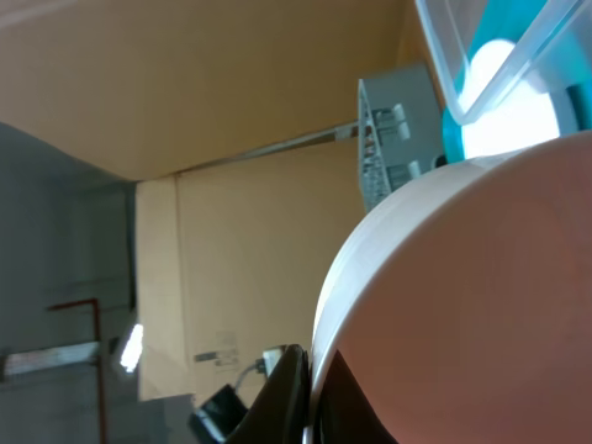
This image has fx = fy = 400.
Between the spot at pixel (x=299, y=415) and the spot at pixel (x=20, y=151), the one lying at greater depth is the spot at pixel (x=20, y=151).
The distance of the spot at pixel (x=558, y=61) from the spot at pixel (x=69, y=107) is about seventy-seven centimetres.
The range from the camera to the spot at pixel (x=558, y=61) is seventeen centimetres.
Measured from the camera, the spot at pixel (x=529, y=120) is thirty-three centimetres away.
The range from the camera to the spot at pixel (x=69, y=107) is seventy-three centimetres.
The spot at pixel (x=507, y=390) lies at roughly twelve centimetres from the camera.
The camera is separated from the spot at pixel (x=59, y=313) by two hundred seventy-one centimetres.
